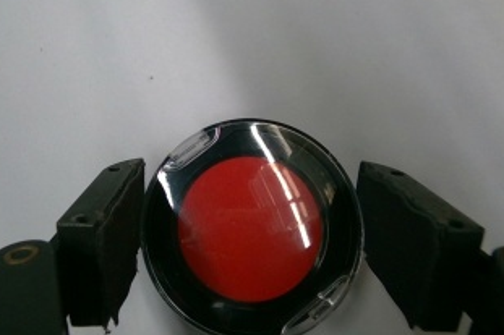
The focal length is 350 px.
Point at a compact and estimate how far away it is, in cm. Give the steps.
Pixel: (252, 232)
Endpoints: (141, 232), (362, 232)
Size in the image = 362 − 141 = 221 px
True size ≈ 5.0 cm
Depth = focal length × true size ÷ size in the image = 350 × 5.0 ÷ 221 = 7.9 cm
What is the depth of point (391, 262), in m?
0.079
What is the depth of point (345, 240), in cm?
7.9
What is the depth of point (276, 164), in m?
0.082
